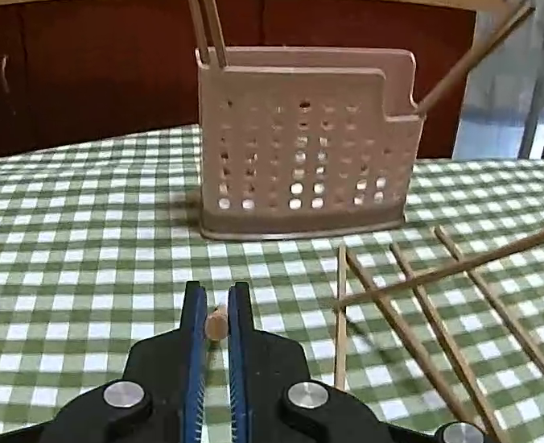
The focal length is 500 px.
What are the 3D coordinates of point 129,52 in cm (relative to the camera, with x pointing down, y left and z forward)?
(-25.3, 21.3, 69.3)

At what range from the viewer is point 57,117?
730 millimetres

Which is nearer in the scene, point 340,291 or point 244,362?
point 244,362

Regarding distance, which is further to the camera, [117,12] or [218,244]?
[117,12]

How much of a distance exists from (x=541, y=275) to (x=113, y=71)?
2.091 feet

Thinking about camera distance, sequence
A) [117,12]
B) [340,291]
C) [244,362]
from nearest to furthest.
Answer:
1. [244,362]
2. [340,291]
3. [117,12]

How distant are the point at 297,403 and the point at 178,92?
2.347ft

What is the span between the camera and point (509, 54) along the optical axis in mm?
1618

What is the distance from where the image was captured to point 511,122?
175.7 centimetres

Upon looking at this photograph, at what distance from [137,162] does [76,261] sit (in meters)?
0.192

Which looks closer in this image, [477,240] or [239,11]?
[477,240]

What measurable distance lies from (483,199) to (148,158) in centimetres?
37.5

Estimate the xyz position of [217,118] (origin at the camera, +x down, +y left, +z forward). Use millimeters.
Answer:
(-75, 39, 355)

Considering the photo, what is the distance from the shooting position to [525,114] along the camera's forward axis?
173.1cm

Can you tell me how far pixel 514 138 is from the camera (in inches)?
70.26

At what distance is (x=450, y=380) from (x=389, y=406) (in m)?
0.049

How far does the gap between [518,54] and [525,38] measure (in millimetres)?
67

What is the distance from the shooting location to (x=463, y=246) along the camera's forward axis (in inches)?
16.77

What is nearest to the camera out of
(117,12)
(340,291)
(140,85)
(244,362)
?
(244,362)

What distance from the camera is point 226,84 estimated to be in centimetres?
33.9

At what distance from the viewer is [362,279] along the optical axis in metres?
0.377

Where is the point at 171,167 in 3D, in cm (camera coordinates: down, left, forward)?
(-5.6, 10.6, 51.6)

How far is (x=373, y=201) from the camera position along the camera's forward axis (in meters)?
0.423
